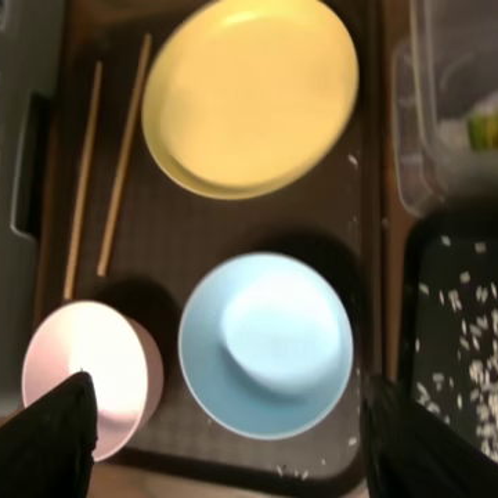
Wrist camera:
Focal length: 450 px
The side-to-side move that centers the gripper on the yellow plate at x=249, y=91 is 2.1 centimeters right.
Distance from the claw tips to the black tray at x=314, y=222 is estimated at 26.6 centimeters.
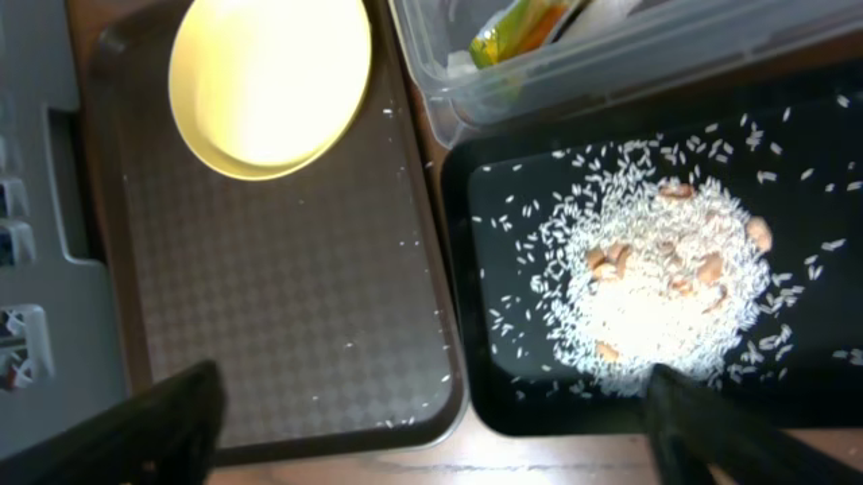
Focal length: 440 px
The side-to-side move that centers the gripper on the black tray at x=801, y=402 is 21.7 centimeters right.
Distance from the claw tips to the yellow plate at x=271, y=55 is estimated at 35.2 centimeters.
